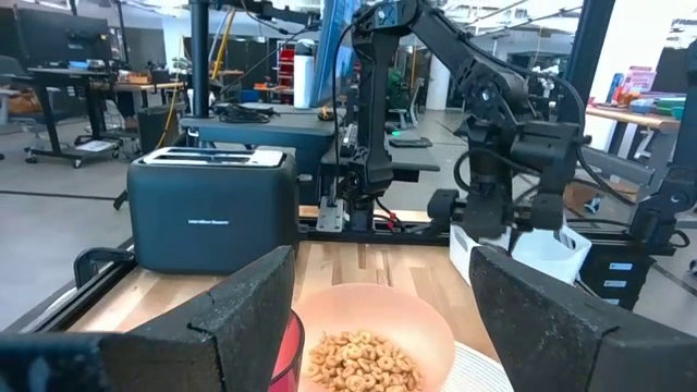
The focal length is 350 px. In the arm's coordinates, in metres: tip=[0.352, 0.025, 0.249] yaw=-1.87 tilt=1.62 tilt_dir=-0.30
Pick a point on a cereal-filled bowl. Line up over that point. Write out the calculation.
Cereal-filled bowl: at (378, 335)
Where the gripper would land: below the image
Error right in the image: about 0.033 m
Error up in the image: about 0.255 m
Image right, in the arm's axes = (cos(yaw), sin(yaw)) = (cos(-1.87), sin(-1.87)) = (-0.295, -0.956)
Image up, in the arm's axes = (-sin(yaw), cos(yaw)) = (0.956, -0.295)
Move = error right * image right + error up * image up = 0.033 * (-0.295, -0.956) + 0.255 * (0.956, -0.295) = (0.234, -0.107) m
Goal = tip + move = (0.352, 0.025) + (0.234, -0.107) = (0.586, -0.082) m
Distance to move = sqrt(0.234^2 + (-0.107)^2) = 0.257 m
Already lined up (within 0.02 m)? 0.257 >= 0.02, so no
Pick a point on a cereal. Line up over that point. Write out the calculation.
Cereal: at (359, 364)
Where the gripper would land: below the image
Error right in the image: about 0.009 m
Error up in the image: about 0.201 m
Image right, in the arm's axes = (cos(yaw), sin(yaw)) = (cos(-1.87), sin(-1.87)) = (-0.295, -0.956)
Image up, in the arm's axes = (-sin(yaw), cos(yaw)) = (0.956, -0.295)
Move = error right * image right + error up * image up = 0.009 * (-0.295, -0.956) + 0.201 * (0.956, -0.295) = (0.190, -0.068) m
Goal = tip + move = (0.352, 0.025) + (0.190, -0.068) = (0.542, -0.043) m
Distance to move = sqrt(0.190^2 + (-0.068)^2) = 0.202 m
Already lined up (within 0.02 m)? 0.202 >= 0.02, so no
